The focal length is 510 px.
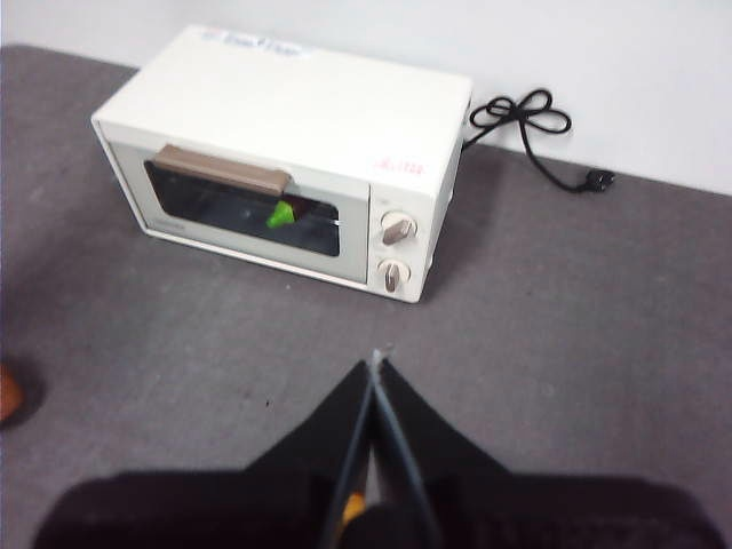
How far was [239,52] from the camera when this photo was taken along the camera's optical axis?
61.1cm

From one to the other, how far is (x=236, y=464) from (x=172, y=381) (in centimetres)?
12.1

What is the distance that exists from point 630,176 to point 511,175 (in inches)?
7.57

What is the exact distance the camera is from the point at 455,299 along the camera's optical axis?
65.1 centimetres

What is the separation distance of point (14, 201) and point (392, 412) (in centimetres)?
80.0

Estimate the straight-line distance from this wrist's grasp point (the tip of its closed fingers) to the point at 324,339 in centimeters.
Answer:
47.7

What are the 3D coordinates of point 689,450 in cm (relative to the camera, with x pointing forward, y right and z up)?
(54.3, 32.9, -18.6)

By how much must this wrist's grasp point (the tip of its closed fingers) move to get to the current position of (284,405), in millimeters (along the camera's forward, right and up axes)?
(416, -97, -115)

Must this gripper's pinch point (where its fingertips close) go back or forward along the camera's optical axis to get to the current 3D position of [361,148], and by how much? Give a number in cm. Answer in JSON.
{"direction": "forward", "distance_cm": 37.2}

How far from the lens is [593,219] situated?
2.480 ft

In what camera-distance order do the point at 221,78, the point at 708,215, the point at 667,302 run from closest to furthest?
the point at 221,78, the point at 667,302, the point at 708,215

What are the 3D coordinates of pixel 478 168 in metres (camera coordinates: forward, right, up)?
(0.816, 0.163, 0.166)

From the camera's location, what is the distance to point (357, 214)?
1.706ft

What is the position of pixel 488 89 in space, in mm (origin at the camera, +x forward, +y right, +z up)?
(788, 173, 280)

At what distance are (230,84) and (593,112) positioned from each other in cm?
52.3

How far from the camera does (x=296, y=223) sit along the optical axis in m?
0.568

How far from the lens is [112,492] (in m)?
0.055

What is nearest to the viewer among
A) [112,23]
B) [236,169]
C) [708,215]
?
[236,169]

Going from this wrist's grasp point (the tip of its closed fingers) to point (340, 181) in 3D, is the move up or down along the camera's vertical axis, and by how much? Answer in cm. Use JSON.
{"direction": "up", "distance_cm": 11.4}

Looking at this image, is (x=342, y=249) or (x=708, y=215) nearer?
(x=342, y=249)

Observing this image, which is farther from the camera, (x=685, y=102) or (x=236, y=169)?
(x=685, y=102)

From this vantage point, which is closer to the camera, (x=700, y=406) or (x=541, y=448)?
(x=541, y=448)

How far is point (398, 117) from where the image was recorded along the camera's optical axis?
0.541m

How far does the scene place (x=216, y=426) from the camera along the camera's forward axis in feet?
1.746

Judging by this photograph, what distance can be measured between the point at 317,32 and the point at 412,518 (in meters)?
0.832

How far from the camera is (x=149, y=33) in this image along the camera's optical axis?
0.888 meters

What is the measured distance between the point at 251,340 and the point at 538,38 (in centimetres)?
55.5
